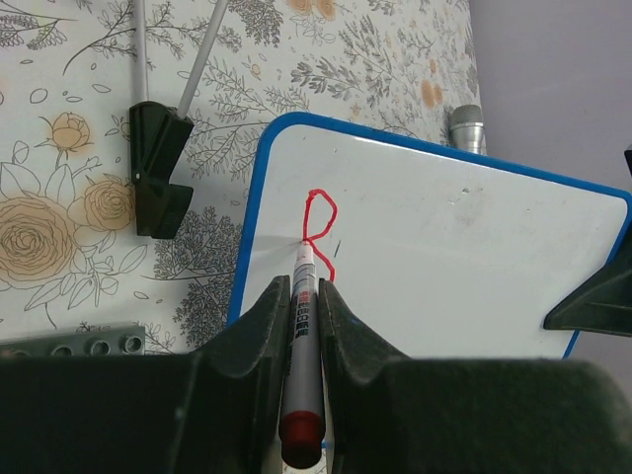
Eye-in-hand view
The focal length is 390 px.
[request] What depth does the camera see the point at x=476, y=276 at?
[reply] Its depth is about 254 mm.
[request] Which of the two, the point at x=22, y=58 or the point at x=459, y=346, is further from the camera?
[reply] the point at x=459, y=346
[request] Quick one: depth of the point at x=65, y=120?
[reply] Estimated at 187 mm.
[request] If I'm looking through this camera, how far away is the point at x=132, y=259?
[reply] The depth is 208 mm.
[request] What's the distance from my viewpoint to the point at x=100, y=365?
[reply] Somewhere near 34 mm.
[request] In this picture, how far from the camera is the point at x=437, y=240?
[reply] About 230 mm.
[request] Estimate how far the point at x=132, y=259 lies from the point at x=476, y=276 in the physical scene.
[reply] It's about 211 mm.
